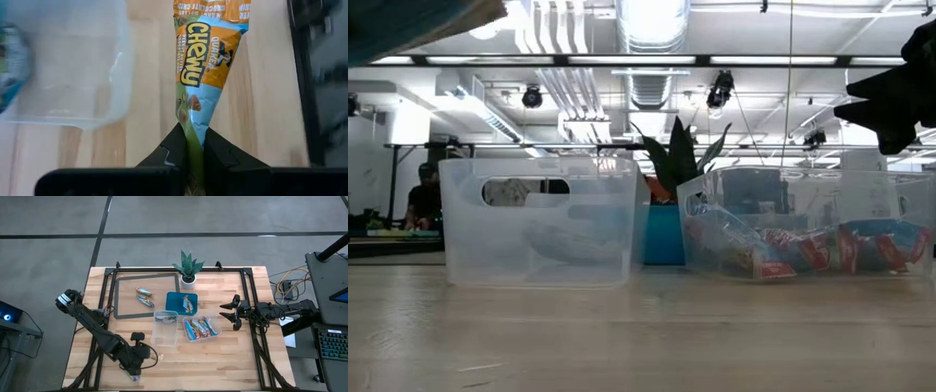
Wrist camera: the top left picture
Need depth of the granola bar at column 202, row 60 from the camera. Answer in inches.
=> In this image, the depth of the granola bar at column 202, row 60 is roughly 3.4 inches.
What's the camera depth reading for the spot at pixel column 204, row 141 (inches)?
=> The depth of the spot at pixel column 204, row 141 is 3.1 inches.
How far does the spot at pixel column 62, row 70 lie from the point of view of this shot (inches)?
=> The depth of the spot at pixel column 62, row 70 is 9.3 inches.
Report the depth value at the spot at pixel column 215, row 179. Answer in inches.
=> Measured from the camera, the spot at pixel column 215, row 179 is 2.6 inches away.
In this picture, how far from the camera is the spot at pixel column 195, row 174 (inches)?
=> The distance from the camera to the spot at pixel column 195, row 174 is 3.2 inches.
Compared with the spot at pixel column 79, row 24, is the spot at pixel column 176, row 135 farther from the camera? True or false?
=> false
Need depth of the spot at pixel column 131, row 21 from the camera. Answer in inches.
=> In this image, the depth of the spot at pixel column 131, row 21 is roughly 9.8 inches.
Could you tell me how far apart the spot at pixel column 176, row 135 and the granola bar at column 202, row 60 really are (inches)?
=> The spot at pixel column 176, row 135 and the granola bar at column 202, row 60 sit about 1.5 inches from each other.
